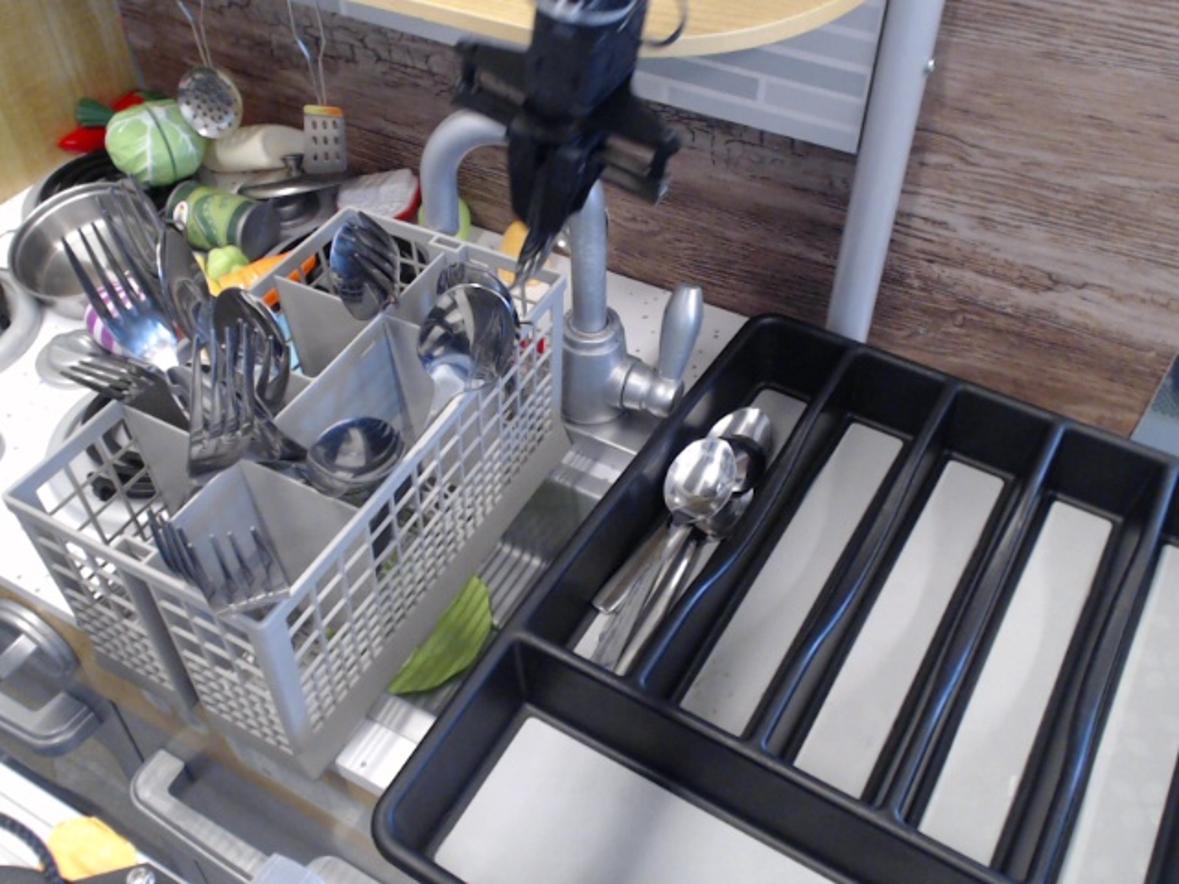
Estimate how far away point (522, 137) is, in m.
0.464
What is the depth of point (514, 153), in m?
0.472
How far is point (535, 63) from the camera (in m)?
0.440
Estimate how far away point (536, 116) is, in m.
0.467
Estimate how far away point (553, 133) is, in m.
0.467
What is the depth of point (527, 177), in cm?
48.1
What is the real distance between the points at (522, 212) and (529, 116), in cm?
4.6
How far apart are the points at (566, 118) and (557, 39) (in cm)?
3.3
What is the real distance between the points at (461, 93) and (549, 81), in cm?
5.3
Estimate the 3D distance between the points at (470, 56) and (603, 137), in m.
0.064
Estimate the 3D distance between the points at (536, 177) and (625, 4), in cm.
9.4
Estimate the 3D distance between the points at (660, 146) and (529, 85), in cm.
5.8
